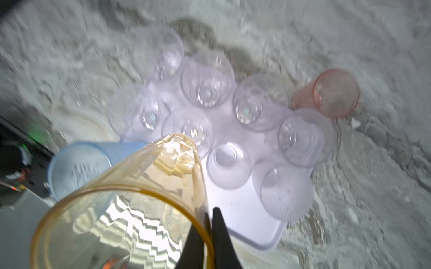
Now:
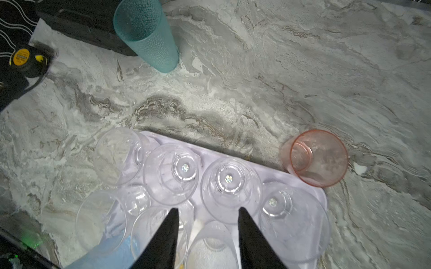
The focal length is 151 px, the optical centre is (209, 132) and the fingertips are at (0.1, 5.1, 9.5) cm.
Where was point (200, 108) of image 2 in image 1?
[230, 41]
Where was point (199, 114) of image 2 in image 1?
[228, 47]
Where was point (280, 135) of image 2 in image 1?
[298, 82]
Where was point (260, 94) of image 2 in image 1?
[289, 41]
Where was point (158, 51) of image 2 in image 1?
out of view
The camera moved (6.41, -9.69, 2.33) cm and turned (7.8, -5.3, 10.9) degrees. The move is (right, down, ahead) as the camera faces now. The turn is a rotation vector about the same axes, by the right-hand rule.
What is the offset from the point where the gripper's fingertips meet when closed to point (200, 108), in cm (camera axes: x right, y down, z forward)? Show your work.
Match in image 1: (230, 41)
Lens distortion: small, but non-square pixels can throw off triangulation
Depth ≈ 31.7 cm
Right of the camera ≈ -2.0 cm
Down from the camera ≈ -4.6 cm
From the fingertips = (right, down, depth) - fingertips = (-2.0, -4.6, 31.7) - (0.1, 5.1, 9.5) = (-2.1, -9.7, 22.2) cm
Would the fingertips close on that exact spot? no
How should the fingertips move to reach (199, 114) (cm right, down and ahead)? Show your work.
Match in image 1: (228, 47)
Lens distortion: small, but non-square pixels can throw off triangulation
Depth ≈ 31.5 cm
Right of the camera ≈ -2.1 cm
Down from the camera ≈ -3.3 cm
From the fingertips = (right, down, depth) - fingertips = (-2.1, -3.3, 31.5) - (0.1, 5.1, 9.5) = (-2.2, -8.4, 22.0) cm
Would the fingertips close on that exact spot? no
